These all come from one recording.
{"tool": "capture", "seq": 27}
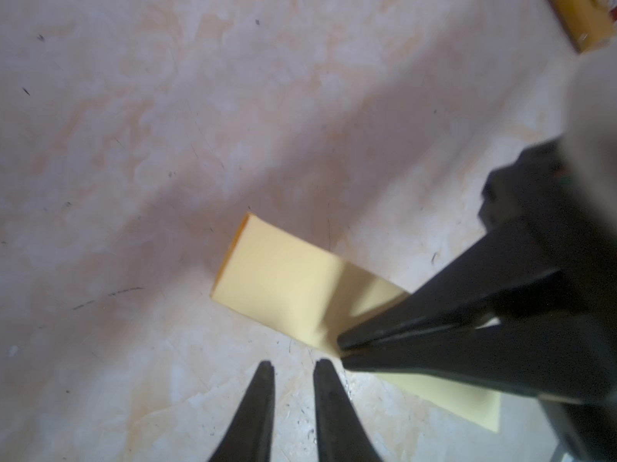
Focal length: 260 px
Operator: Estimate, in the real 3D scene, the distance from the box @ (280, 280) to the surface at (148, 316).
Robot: 0.139 metres
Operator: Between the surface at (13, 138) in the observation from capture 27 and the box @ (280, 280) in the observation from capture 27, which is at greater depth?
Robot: the surface at (13, 138) in the observation from capture 27
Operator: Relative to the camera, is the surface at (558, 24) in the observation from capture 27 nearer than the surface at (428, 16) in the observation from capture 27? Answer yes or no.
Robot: no
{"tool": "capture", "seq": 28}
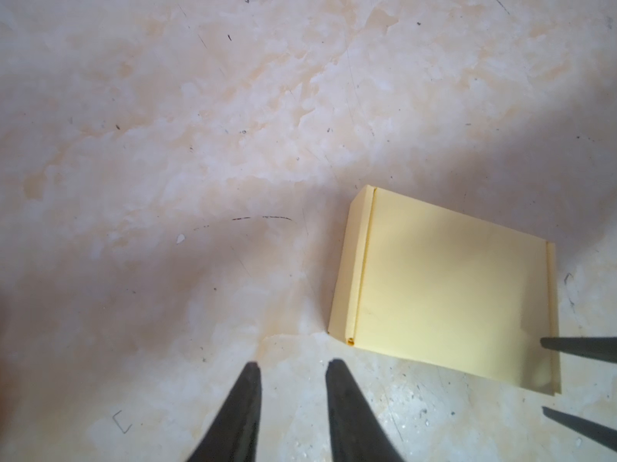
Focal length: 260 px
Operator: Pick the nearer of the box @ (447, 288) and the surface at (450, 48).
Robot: the box @ (447, 288)
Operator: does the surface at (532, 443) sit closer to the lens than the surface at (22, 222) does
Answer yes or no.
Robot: no
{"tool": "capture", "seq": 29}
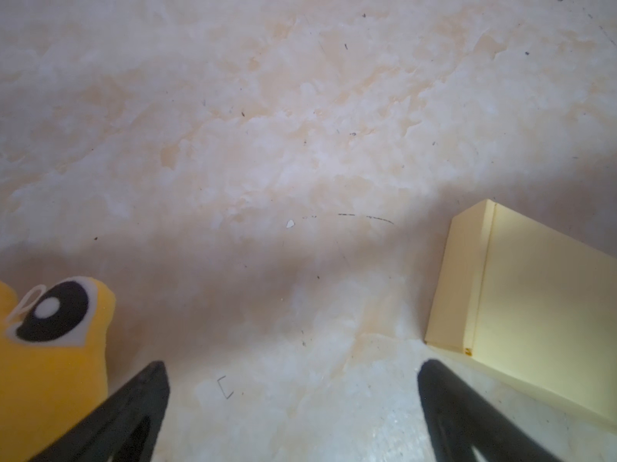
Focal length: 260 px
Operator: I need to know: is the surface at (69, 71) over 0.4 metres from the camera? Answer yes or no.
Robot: no
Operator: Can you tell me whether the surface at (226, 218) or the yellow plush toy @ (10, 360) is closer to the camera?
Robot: the yellow plush toy @ (10, 360)
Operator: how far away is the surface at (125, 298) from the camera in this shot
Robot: 0.175 metres
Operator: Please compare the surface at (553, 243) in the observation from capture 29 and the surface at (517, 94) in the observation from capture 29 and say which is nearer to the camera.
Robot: the surface at (553, 243) in the observation from capture 29
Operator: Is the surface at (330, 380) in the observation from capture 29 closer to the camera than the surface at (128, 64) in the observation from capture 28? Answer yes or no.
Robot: yes
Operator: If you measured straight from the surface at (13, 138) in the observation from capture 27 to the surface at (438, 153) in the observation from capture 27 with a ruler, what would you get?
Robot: 0.381 metres
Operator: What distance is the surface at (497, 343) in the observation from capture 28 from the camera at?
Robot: 0.181 metres
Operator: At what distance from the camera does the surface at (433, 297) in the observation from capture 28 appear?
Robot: 0.179 metres
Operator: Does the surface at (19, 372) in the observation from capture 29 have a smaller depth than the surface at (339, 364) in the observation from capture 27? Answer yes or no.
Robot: yes
